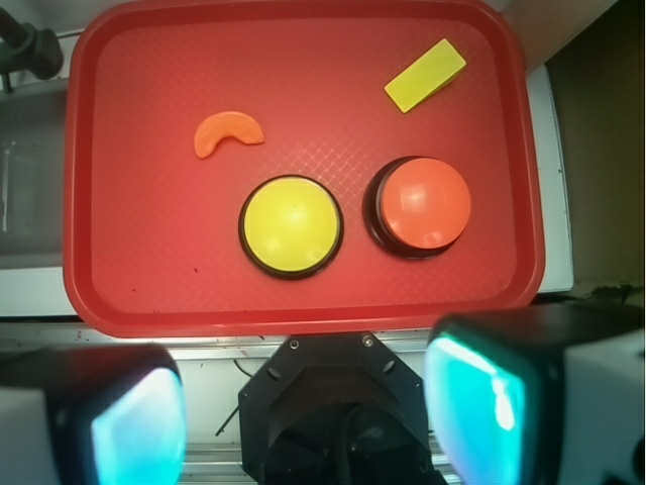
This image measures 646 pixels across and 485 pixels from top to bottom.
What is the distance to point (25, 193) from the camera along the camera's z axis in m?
0.288

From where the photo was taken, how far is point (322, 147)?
0.291 metres

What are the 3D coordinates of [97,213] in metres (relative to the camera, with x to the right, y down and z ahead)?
(-0.183, -0.029, 0.283)

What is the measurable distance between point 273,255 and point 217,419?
0.152m

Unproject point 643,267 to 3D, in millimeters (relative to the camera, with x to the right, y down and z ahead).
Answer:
(256, 15, 226)

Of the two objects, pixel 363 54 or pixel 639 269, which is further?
pixel 363 54

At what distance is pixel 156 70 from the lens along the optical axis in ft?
0.958

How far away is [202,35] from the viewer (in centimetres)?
29.4

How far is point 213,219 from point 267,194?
61 millimetres

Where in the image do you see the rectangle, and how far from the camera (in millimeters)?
(425, 75), 285 millimeters

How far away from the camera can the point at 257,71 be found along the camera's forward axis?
0.294m

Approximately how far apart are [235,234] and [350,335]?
12.8cm

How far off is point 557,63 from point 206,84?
32.9 cm

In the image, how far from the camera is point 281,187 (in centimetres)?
25.6

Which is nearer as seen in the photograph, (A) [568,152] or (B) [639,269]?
(B) [639,269]

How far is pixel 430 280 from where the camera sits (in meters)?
0.287

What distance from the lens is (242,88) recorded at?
0.960 ft
